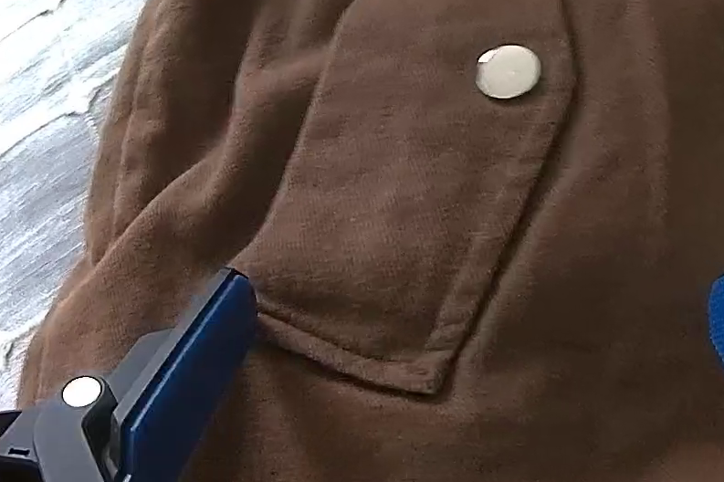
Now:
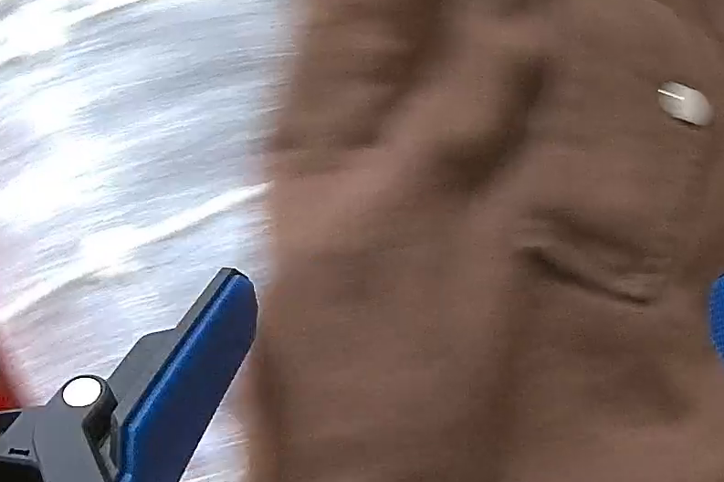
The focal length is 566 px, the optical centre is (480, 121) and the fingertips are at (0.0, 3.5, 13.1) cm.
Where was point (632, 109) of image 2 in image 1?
[418, 107]
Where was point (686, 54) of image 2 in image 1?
out of view
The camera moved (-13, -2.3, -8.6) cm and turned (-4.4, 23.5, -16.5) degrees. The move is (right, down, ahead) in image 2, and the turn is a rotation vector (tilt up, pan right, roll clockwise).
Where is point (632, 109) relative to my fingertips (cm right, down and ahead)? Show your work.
Same point in image 1: (418, 107)
Lens distortion: small
Without the rotation = (418, 107) rotated by (4.4, -23.5, 16.5) degrees = (174, 2)
Shift in x = 174 − 632 = -458 px
Pixels from centre = 174 − 480 = -306 px
Depth = (focal length × move right − pixels from centre × move ahead) / shift = (566 × (-13) − (-306) × (-8.6)) / (-458) = (-7358 − 2631.6) / (-458) = -9989.6 / (-458) = 21.8 cm
Right of the camera ≈ 6.0 cm
Down from the camera ≈ -0.5 cm
From the fingertips = (right, down, depth) − fingertips = (6.0, -0.5, 21.8) − (0.0, 3.5, 13.1) = (6.0, -4.0, 8.7) cm
Between the fingers? no
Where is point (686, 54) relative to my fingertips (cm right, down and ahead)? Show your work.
Same point in image 1: out of view, so can't triangulate
Estimated depth ≈ 24.1 cm
Right of the camera ≈ 9.2 cm
Down from the camera ≈ -3.0 cm
From the fingertips = (right, down, depth) − fingertips = (9.2, -3.0, 24.1) − (0.0, 3.5, 13.1) = (9.2, -6.5, 11.0) cm
Between the fingers? no
